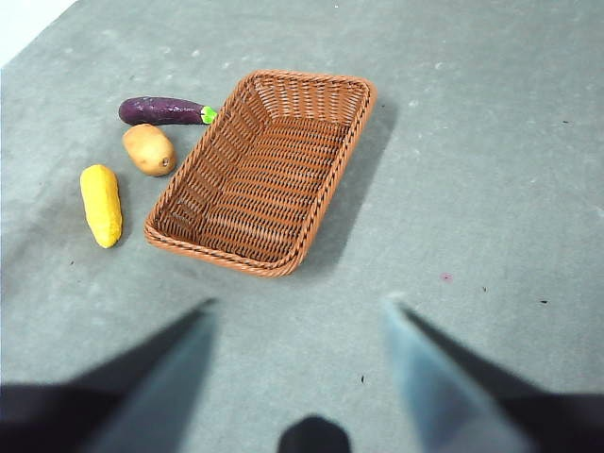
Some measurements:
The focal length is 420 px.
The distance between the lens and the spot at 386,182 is 51.7 cm.
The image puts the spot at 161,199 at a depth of 49.1 cm.
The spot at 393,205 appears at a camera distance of 49.7 cm.
